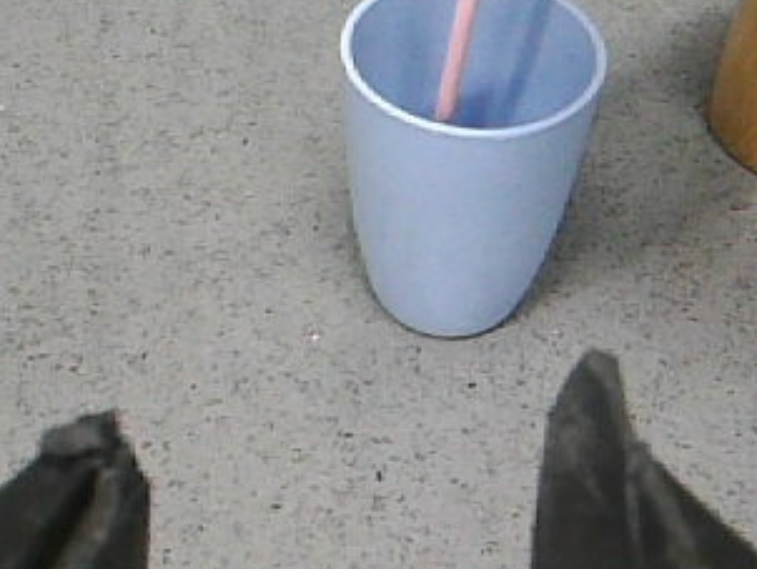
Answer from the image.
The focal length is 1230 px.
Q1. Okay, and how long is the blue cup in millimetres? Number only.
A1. 98

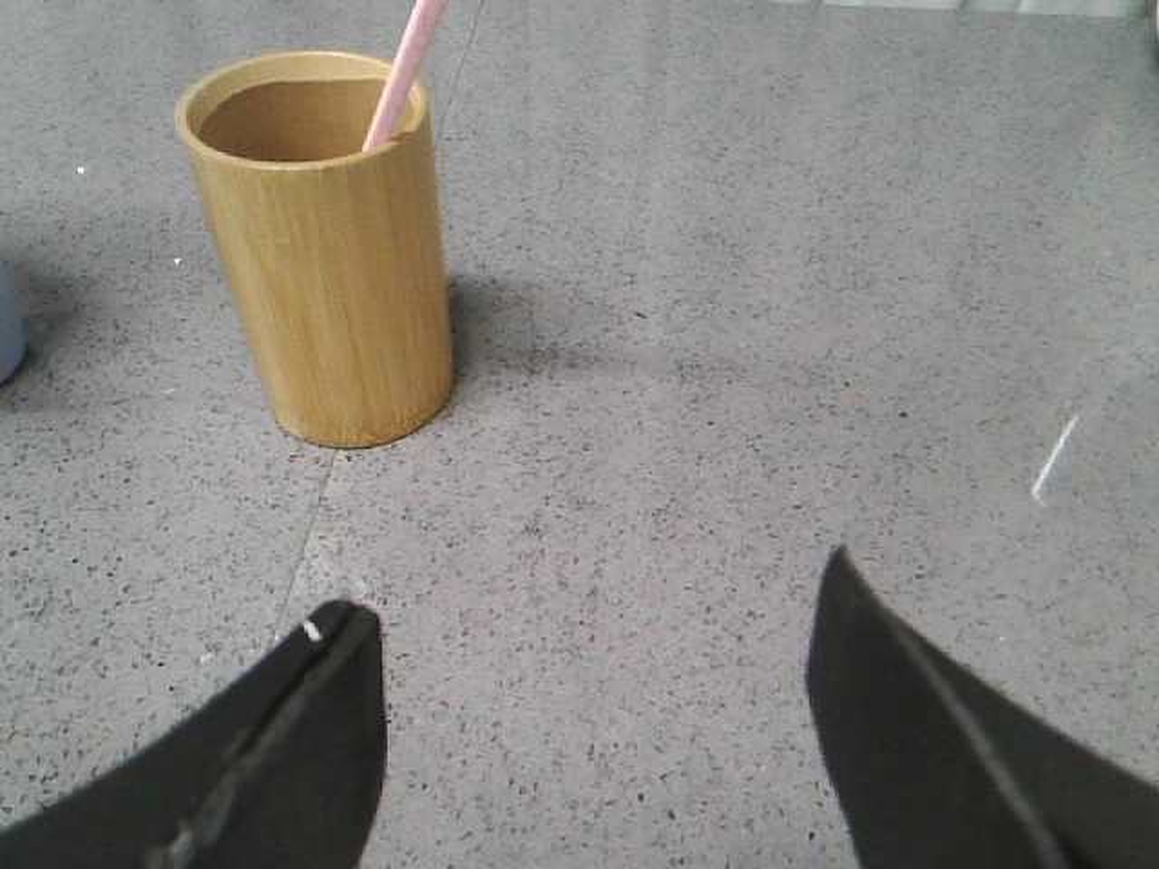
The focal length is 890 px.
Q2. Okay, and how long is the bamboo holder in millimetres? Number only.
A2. 149

